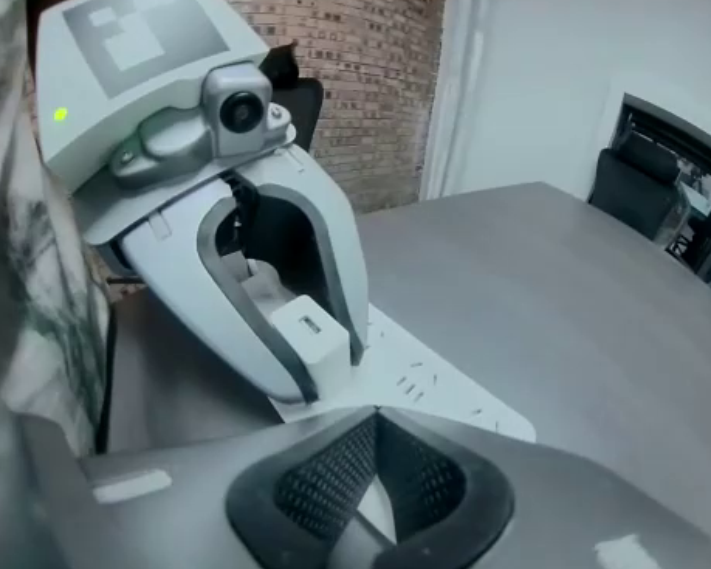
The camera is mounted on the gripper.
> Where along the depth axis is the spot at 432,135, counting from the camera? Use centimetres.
Close to 163.6 cm.
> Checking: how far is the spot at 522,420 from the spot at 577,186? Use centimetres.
Close to 154.8 cm.
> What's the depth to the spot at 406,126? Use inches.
60.4 in.
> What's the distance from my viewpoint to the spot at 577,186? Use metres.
Roughly 0.932 m from the viewpoint.
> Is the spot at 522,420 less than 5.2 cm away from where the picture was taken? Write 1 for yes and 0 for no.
0
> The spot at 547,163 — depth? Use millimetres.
1021 mm, roughly.
